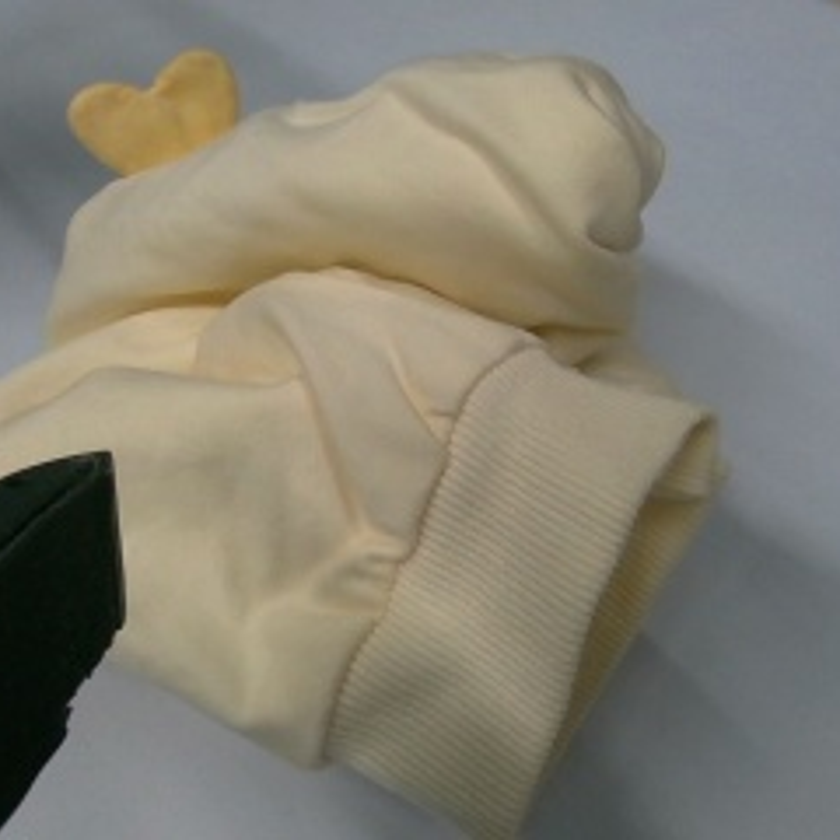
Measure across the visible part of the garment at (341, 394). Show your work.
True span ≈ 13.4 cm
Edge pixels: (189, 695), (513, 59)
Span in pixels = √((513 - 189)² + (695 - 59)²) = 714 px
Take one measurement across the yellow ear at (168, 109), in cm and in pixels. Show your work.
True span ≈ 4.5 cm
Edge pixels: (80, 141), (235, 86)
Span in pixels = √((235 - 80)² + (141 - 86)²) = 164 px
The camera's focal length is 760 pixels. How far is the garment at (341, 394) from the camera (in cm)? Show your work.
Depth = focal length × true span / span in pixels = 760 × 13.4 / 714 = 14.3 cm
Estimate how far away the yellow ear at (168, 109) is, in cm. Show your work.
Depth = focal length × true span / span in pixels = 760 × 4.5 / 164 = 20.9 cm
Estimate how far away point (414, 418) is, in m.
0.13
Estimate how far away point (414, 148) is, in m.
0.14
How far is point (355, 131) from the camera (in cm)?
15.5
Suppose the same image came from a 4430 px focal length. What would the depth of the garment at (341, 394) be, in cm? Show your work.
Depth = focal length × true span / span in pixels = 4430 × 13.4 / 714 = 83.1 cm
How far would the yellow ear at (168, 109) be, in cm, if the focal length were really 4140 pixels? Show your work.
Depth = focal length × true span / span in pixels = 4140 × 4.5 / 164 = 113.6 cm
